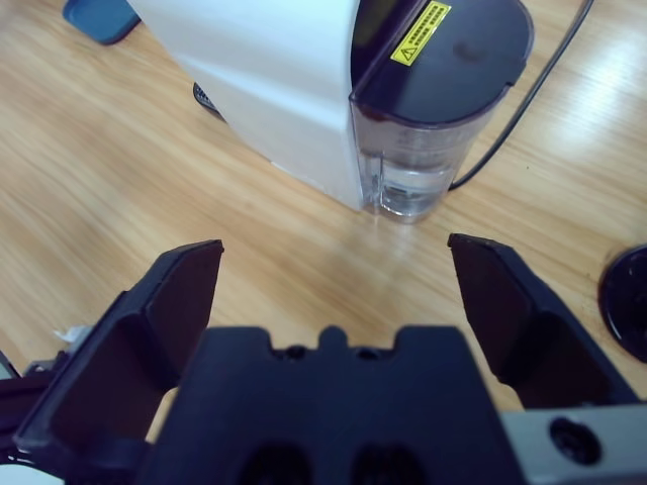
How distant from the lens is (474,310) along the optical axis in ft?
0.33

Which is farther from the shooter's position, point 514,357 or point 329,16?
point 329,16

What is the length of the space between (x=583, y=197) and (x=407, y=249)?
0.18 meters

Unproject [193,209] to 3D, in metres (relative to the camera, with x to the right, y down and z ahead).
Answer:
(-0.167, -0.057, 0.363)

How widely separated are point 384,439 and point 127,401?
6.6 cm

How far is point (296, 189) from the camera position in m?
0.35

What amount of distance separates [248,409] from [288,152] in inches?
10.84

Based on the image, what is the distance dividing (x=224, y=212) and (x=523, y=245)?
323 millimetres

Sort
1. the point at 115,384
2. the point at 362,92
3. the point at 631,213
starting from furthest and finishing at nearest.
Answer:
the point at 631,213 > the point at 362,92 > the point at 115,384

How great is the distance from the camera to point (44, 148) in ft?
1.40

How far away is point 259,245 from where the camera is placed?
339mm

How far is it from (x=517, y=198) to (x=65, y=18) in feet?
2.44

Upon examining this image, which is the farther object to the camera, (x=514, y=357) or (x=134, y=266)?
(x=134, y=266)

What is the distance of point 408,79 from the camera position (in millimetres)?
161

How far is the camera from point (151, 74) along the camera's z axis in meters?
0.42

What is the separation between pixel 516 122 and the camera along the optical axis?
0.32 m

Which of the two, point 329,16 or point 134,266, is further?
point 134,266

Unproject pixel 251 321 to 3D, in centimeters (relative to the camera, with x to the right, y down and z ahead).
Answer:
(-8.6, 7.0, 32.1)

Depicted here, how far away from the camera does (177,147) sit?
15.27 inches

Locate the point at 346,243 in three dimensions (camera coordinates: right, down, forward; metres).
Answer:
(0.016, -0.015, 0.324)

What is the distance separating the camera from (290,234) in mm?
336

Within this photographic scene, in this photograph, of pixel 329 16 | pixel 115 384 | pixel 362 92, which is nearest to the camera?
pixel 115 384

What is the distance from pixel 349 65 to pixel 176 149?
1.041 feet
